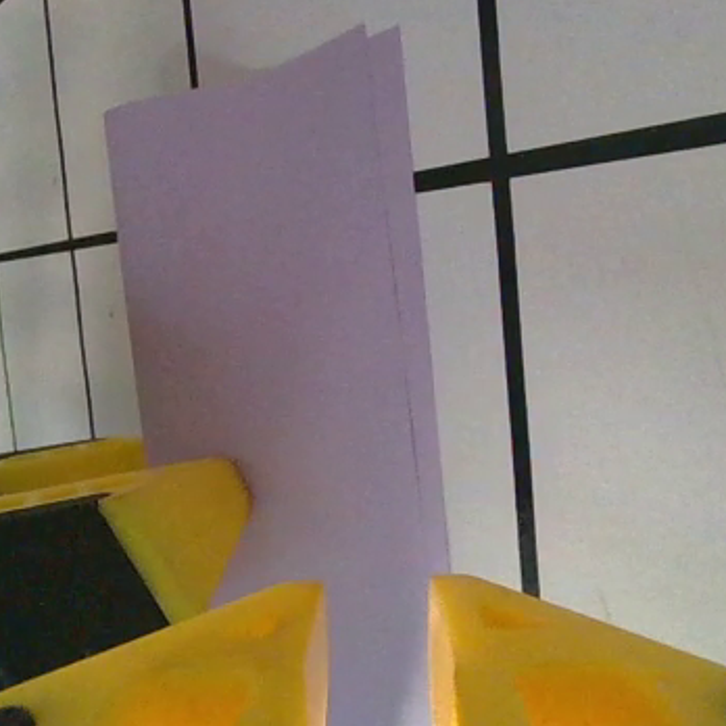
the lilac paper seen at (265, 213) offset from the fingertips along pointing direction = 11.5 centimetres.
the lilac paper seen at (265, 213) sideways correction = Left 2.4 centimetres.
